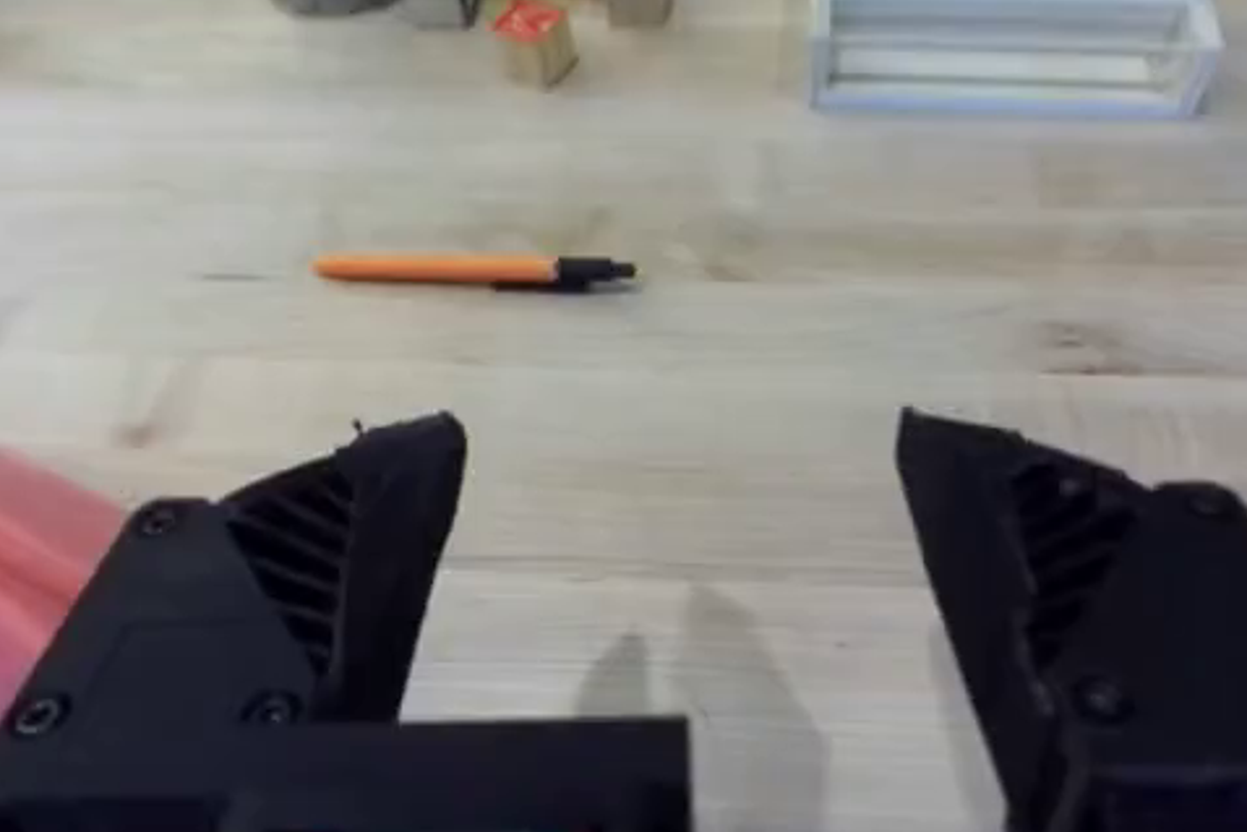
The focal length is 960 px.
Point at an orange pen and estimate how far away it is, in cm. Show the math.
Position in the image: (470, 272)
Opposite edges: (314, 270), (635, 274)
Size in pixels = √((635 − 314)² + (274 − 270)²) = 321 px
Physical size ≈ 14.6 cm
Distance from the camera = focal length × physical size ÷ size in pixels = 960 × 14.6 ÷ 321 = 43.7 cm
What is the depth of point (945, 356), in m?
0.386
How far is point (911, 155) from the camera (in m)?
0.453
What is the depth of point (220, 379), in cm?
40.0
